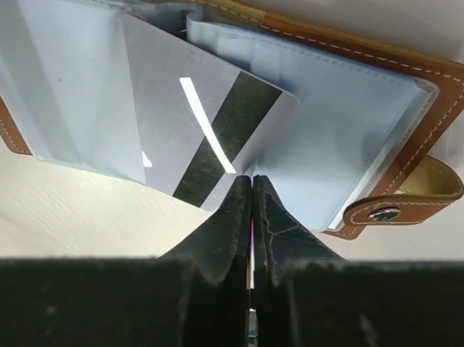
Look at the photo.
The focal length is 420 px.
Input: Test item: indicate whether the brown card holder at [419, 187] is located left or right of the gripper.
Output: Going by the photo, right.
